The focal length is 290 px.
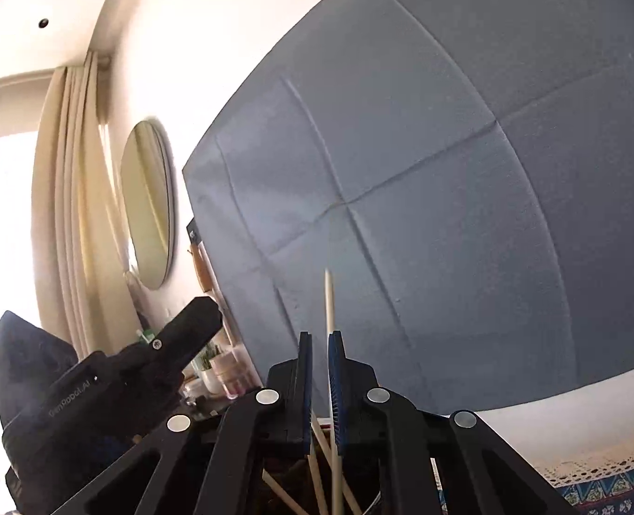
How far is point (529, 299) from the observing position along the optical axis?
0.228m

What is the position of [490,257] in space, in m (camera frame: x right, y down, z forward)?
(0.176, -0.001, 0.251)

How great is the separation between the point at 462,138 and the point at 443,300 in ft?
0.578

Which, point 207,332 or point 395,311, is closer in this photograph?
point 207,332

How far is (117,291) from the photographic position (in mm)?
952

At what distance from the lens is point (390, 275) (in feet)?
1.088

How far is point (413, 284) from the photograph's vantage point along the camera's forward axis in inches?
12.34

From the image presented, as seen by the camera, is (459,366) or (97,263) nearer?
(459,366)

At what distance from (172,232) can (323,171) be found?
0.523 metres

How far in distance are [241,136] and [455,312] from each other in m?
0.432

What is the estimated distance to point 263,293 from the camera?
1.639 feet

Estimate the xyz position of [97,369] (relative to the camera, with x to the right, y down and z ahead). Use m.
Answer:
(-0.095, 0.047, 0.089)

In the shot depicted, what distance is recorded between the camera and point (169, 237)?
700mm

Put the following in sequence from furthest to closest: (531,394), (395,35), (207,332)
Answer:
(395,35), (531,394), (207,332)

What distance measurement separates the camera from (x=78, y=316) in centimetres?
75.2

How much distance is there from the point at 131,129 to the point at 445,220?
115.2 centimetres

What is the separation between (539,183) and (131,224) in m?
1.217

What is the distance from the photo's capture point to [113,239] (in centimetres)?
102.3

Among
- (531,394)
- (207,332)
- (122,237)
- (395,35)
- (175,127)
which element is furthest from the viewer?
(122,237)

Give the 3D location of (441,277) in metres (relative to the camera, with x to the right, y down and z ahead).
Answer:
(0.136, 0.021, 0.290)

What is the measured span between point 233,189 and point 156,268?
1.696 feet

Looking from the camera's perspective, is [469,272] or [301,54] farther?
[301,54]

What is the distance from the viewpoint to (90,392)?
8.7 cm
